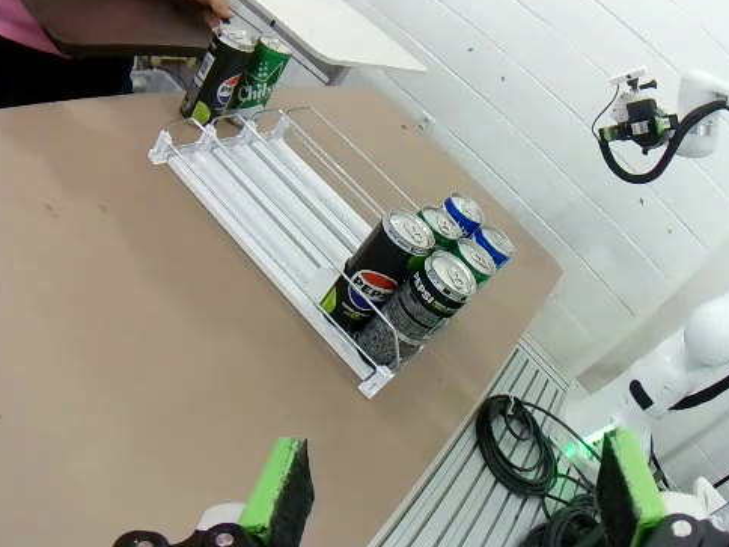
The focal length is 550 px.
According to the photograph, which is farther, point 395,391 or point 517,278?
point 517,278

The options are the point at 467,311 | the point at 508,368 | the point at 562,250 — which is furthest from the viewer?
the point at 562,250

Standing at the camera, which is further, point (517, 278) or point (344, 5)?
point (344, 5)

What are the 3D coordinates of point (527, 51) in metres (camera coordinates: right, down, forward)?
(0.586, -0.799, 1.796)

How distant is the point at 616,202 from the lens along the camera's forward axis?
5.864ft

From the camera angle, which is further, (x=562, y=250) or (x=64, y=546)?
(x=562, y=250)

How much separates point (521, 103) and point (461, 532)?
1.60 m

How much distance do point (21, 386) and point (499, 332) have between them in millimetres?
624

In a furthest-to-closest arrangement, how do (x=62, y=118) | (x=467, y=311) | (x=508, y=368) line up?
(x=508, y=368) > (x=467, y=311) > (x=62, y=118)

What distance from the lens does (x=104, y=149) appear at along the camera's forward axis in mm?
564

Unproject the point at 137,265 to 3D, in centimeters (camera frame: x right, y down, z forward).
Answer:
(-21.5, -0.7, 48.8)

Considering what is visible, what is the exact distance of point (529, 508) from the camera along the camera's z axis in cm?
77.6

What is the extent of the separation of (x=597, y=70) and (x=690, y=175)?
19.16 inches

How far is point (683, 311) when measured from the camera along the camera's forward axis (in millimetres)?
1749

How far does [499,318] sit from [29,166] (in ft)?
2.16

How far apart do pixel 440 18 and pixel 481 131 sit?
47.1 centimetres

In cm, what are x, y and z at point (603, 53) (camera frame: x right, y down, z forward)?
(82.2, -76.3, 165.8)

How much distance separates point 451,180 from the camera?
1065mm

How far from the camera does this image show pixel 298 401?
1.612 feet

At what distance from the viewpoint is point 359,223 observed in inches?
29.28

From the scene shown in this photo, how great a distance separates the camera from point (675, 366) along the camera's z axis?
2.695 feet

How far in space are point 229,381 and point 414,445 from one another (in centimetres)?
20.1

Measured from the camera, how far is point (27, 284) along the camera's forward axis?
1.323 ft
